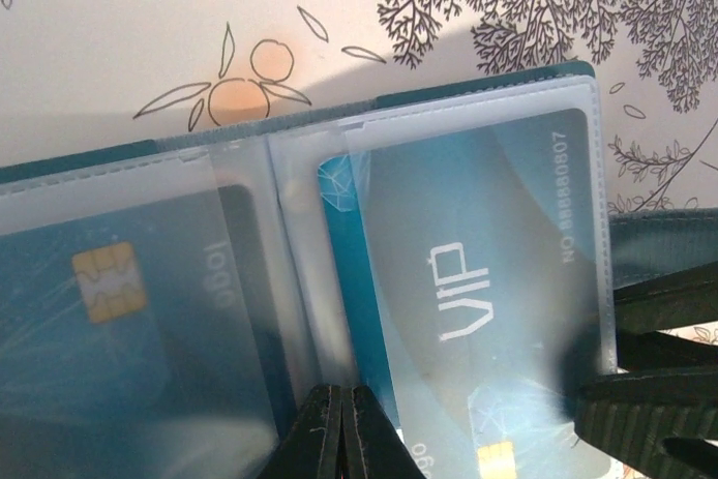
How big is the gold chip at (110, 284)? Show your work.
Physical size: about 1.1 cm
Opposite edges: (100, 248), (119, 316)
Apparent size = sqrt((119 - 100)^2 + (316 - 248)^2) = 71 px
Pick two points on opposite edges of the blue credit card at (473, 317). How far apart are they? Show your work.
Physical size: about 5.4 cm
Opposite edges: (353, 343), (598, 292)
Apparent size = sqrt((598 - 353)^2 + (343 - 292)^2) = 250 px
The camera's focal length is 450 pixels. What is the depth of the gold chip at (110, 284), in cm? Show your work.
Depth = focal length * physical size / apparent size = 450 * 1.1 / 71 = 7.0 cm
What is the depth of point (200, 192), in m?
0.07
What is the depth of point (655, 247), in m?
0.12
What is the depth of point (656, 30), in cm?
12.2
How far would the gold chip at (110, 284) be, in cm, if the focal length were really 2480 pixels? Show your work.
Depth = focal length * physical size / apparent size = 2480 * 1.1 / 71 = 38.4 cm
